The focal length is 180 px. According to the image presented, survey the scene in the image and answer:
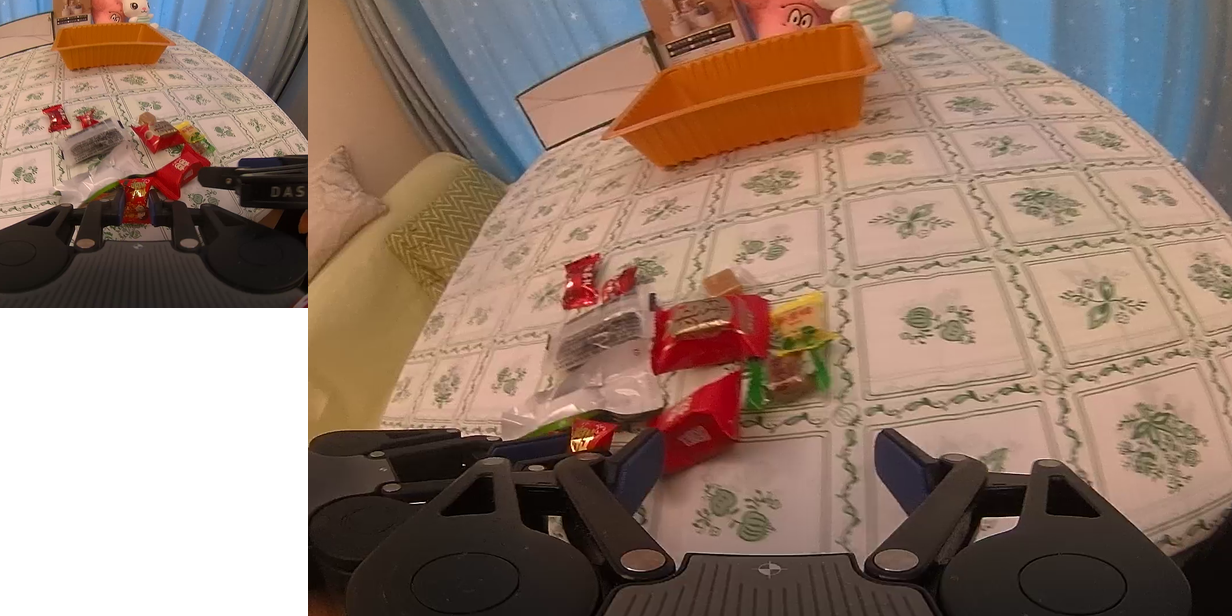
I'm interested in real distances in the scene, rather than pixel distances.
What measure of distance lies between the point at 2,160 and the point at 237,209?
32.1cm

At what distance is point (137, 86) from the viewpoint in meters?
0.323

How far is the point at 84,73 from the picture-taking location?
0.334 metres

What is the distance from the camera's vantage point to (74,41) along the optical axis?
400 millimetres

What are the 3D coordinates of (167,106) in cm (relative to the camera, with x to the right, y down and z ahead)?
(2.3, -8.1, 29.5)

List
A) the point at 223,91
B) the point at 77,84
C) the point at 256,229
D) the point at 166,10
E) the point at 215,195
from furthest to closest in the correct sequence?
the point at 166,10 → the point at 223,91 → the point at 77,84 → the point at 215,195 → the point at 256,229

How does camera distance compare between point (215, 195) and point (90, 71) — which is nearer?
point (215, 195)

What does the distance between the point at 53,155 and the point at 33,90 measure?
185mm

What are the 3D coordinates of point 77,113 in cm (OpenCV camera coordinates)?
(-12.0, -6.3, 25.5)

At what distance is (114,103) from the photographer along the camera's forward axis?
0.281 metres

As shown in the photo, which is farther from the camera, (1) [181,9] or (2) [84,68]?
(1) [181,9]

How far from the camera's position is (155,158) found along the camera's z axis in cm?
22.6

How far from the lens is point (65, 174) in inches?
7.50

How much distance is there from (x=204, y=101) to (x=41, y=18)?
0.569 metres

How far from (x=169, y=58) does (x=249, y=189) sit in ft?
1.450

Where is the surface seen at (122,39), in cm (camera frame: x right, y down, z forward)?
(-8.8, -34.9, 45.5)

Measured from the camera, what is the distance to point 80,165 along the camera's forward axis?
0.201m

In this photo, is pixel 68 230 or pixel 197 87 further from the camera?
pixel 197 87

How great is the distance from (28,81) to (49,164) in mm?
248

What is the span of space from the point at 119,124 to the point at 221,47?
39.05 inches

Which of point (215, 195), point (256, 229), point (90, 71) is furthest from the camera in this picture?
point (90, 71)

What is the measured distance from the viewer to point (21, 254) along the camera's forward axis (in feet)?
0.138

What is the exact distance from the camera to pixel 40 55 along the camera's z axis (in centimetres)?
38.0
